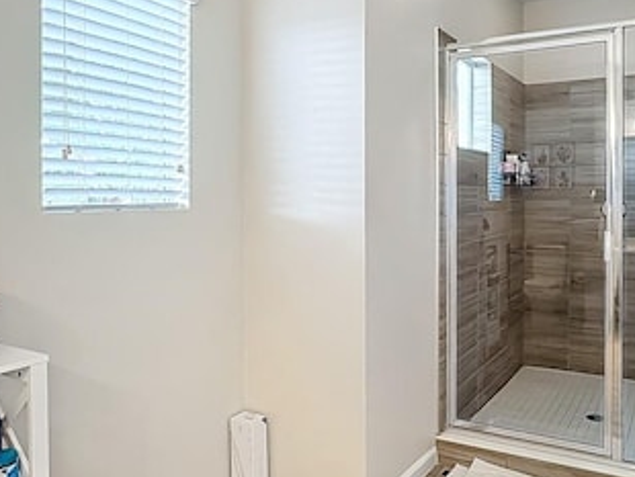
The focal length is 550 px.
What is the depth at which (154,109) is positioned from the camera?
2.16 metres

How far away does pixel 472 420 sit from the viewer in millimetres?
2980

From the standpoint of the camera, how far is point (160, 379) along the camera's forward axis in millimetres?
2257

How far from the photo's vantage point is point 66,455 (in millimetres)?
1972

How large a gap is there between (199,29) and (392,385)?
1735 mm

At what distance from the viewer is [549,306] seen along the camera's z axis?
11.4 feet

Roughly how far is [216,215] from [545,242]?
212cm

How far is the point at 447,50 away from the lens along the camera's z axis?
9.12 feet

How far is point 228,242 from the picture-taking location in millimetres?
2494

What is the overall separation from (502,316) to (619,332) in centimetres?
83

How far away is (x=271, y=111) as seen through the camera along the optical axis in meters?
2.41

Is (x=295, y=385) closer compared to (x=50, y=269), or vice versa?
(x=50, y=269)

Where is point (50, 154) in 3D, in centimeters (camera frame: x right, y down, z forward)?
(-84, -28, 184)

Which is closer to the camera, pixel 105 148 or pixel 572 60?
pixel 105 148

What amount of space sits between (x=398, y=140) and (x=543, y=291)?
1.73m

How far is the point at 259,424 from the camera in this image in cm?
250

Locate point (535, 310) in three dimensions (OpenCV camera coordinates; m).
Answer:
(1.46, 0.46, 3.55)

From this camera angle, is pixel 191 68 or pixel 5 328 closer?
pixel 5 328

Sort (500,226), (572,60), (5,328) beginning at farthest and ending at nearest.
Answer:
(500,226), (572,60), (5,328)

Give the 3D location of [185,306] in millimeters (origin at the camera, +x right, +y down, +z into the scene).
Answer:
(-513, 256, 2322)

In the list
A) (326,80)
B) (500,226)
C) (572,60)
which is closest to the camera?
(326,80)

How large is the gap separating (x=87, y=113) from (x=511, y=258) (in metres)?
2.57

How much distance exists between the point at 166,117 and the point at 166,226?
0.43m
